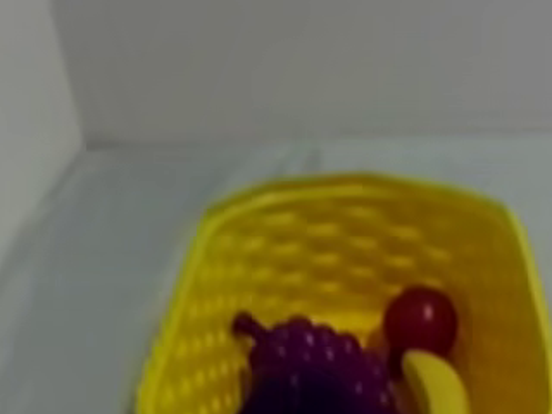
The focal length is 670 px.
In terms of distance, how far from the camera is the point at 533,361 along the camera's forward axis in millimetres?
298

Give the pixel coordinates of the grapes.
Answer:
[318, 366]

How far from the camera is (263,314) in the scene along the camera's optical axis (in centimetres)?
46.9

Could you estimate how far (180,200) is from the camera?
668 millimetres

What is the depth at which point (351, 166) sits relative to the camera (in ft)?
2.237

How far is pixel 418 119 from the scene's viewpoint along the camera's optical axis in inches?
28.17

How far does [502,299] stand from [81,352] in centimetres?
31.7

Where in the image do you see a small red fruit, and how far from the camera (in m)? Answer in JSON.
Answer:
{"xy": [420, 319], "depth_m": 0.418}

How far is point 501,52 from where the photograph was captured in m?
0.660

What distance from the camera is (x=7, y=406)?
45.8 centimetres

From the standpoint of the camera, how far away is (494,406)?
33.0 centimetres

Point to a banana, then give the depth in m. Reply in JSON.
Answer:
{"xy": [442, 407], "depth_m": 0.350}

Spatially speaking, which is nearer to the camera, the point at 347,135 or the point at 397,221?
the point at 397,221

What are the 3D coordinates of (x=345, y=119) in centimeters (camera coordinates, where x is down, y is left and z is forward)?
(-9.6, -7.7, 73.2)

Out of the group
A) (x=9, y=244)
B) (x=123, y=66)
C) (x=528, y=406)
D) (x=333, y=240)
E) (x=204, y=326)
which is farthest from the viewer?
(x=123, y=66)

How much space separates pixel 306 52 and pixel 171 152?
0.633ft

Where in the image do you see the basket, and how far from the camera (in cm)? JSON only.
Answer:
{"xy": [216, 319], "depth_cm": 40.8}

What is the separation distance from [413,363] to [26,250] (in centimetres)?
41.3

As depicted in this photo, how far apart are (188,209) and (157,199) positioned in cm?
4.5

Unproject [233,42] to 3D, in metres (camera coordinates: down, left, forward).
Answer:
(-0.178, 0.046, 0.708)

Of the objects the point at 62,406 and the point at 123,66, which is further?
the point at 123,66
